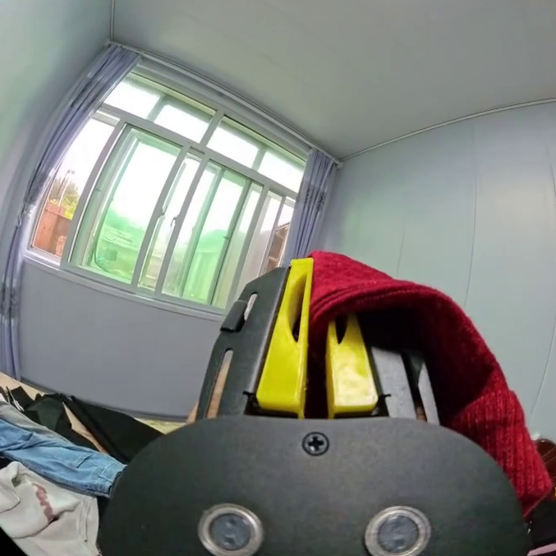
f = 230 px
Work out how far the surface at [269, 451] is from the surface at [260, 438]. Answer in centimetres.
0.4
the depth at the surface at [260, 453]? Answer in centimetres.
4.8
Distance from the surface at [409, 449] to the surface at [252, 432]? Answer in centimetres.
4.0
Depth reading at the surface at [252, 432]? Answer in centimetres.
5.2
Estimate how far from the lens the surface at [365, 470] is. Answer in centimetres.
4.1
please estimate depth for the surface at [409, 449]
Answer in centimetres.
4.2
